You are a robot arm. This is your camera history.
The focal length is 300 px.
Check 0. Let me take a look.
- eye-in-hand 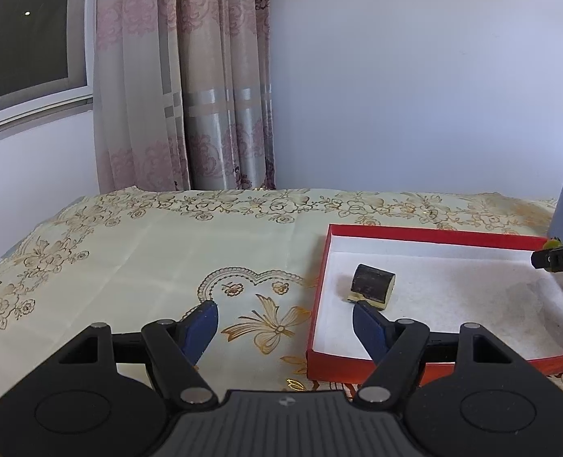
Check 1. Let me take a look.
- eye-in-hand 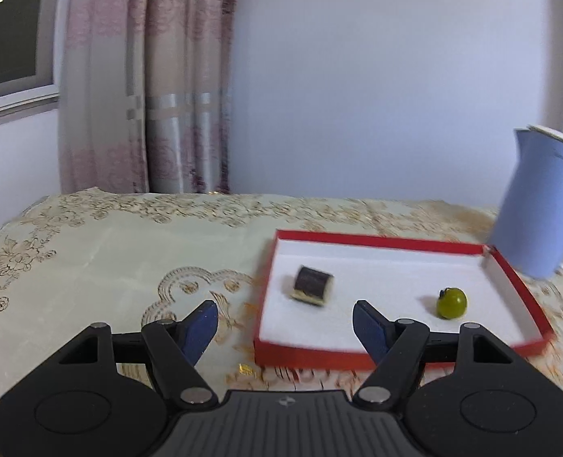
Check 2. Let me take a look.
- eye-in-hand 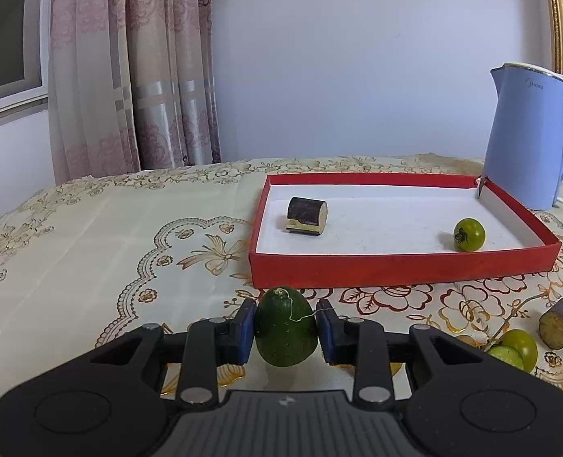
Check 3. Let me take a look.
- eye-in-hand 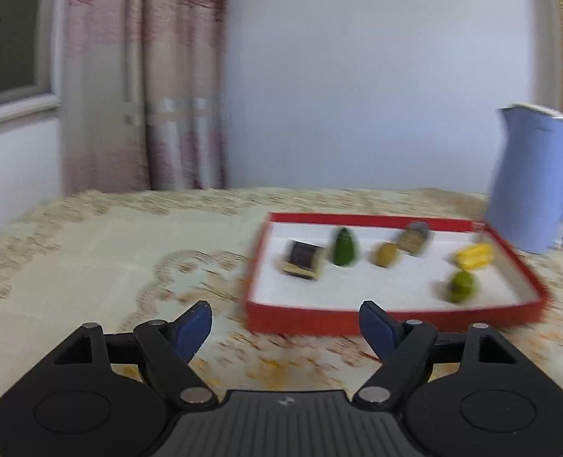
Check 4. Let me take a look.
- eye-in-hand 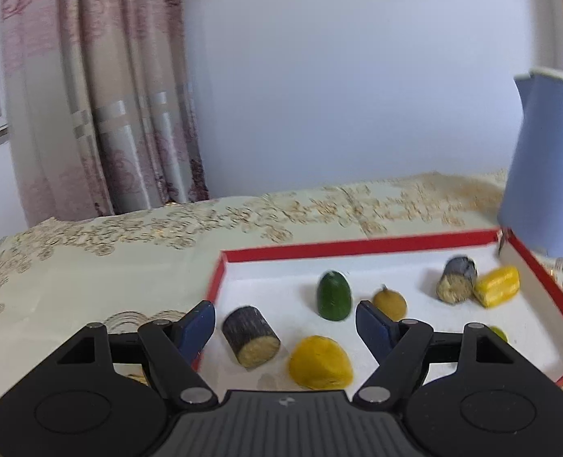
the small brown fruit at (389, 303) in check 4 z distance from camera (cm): 23
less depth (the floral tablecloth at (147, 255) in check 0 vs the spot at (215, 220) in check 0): floral tablecloth at (147, 255) in check 0
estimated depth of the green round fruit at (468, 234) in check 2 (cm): 26
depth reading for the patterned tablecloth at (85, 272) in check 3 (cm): 32
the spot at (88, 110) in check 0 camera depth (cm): 70
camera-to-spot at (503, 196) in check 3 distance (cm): 40
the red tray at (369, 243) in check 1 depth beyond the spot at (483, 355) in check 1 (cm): 31
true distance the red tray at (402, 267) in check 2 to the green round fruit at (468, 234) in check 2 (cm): 10
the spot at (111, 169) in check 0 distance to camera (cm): 73
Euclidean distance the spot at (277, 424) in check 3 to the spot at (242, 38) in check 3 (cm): 130
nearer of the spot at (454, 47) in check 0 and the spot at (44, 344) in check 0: spot at (44, 344) in check 0
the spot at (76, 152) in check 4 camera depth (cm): 60
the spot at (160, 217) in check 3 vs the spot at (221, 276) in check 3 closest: spot at (221, 276) in check 3
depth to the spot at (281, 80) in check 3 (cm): 108
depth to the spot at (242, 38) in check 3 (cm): 106
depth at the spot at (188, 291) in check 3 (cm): 30
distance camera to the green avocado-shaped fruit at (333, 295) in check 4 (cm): 23
